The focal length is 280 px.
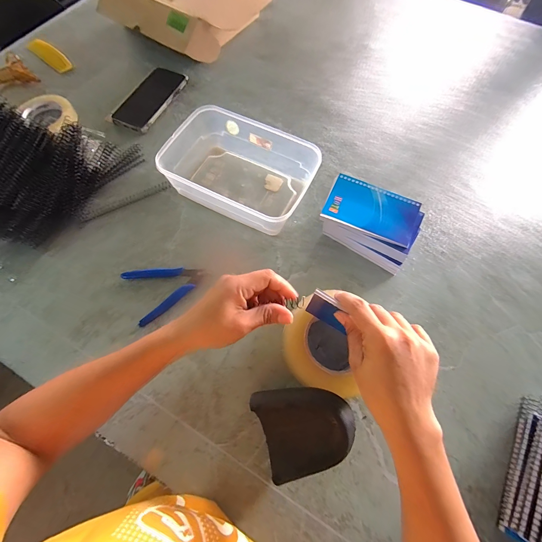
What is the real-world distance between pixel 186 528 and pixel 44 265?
42.5 cm

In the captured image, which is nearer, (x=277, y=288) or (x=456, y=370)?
(x=277, y=288)

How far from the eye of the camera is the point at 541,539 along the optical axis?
0.274 meters

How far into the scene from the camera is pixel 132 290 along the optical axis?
1.400 ft

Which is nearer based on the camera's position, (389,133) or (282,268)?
(282,268)

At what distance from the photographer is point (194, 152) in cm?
50.7

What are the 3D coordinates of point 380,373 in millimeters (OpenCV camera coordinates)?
(92, 86, 236)

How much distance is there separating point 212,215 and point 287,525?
435 mm

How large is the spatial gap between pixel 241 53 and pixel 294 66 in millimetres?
129

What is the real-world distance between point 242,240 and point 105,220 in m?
0.236

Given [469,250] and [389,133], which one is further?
[389,133]

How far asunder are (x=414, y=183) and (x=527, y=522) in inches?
18.79

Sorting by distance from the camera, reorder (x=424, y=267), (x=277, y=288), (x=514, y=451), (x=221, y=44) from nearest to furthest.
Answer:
(x=277, y=288) < (x=514, y=451) < (x=424, y=267) < (x=221, y=44)

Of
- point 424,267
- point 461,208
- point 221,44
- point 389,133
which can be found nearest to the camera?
point 424,267

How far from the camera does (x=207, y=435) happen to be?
35.6cm

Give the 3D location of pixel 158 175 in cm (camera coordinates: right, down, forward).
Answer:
(-20.4, -17.4, 51.0)

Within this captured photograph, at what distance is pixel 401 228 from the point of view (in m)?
0.407

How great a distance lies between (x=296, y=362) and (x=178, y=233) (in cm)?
28.3

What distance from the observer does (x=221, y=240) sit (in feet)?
1.500

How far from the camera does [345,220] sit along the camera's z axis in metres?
0.414

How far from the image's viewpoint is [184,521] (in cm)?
23.7

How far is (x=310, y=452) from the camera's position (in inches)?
12.48

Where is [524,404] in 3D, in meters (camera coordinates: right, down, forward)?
(0.329, 0.174, 0.365)
